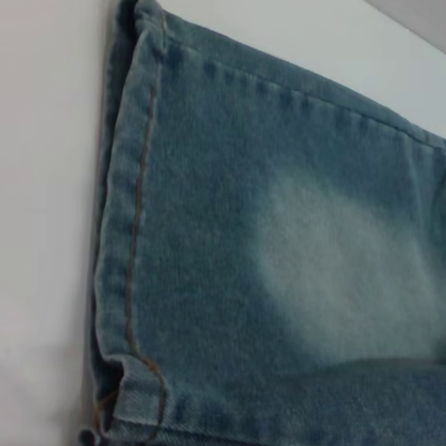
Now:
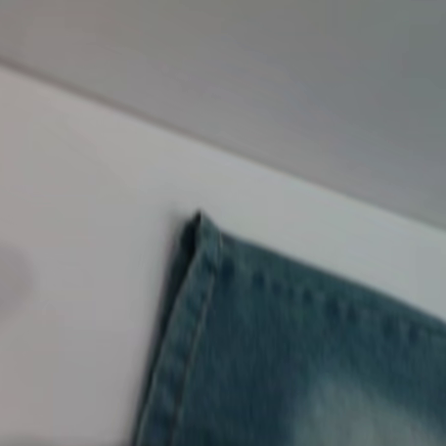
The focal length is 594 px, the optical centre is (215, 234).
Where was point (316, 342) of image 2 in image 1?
[272, 135]
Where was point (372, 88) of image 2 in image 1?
out of view
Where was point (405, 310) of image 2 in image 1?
[355, 101]
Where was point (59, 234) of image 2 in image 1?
out of view
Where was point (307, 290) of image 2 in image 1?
[260, 80]
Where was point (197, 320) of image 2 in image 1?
[148, 112]
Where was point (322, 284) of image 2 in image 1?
[274, 73]
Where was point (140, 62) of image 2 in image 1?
out of view
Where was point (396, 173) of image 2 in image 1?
out of view
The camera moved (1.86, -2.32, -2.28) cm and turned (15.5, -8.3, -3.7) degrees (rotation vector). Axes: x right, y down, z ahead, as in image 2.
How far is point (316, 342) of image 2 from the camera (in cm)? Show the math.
Same point in image 1: (272, 135)
Lens distortion: small
With the camera's turn undone = (272, 135) rotated by (-15.5, 8.3, 3.7) degrees = (362, 303)
Shift in x = 362 - 316 = 46 px
Pixels from centre = 362 - 215 = 147 px
Depth = (focal length × move right - pixels from centre × move ahead) / shift = (594 × 1.86 - 147 × (-2.28)) / 46 = (1104.84 - (-335.16)) / 46 = 1440 / 46 = 31.3 cm
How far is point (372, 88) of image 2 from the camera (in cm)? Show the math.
Same point in image 1: out of view, so can't triangulate
Estimated depth ≈ 32.6 cm
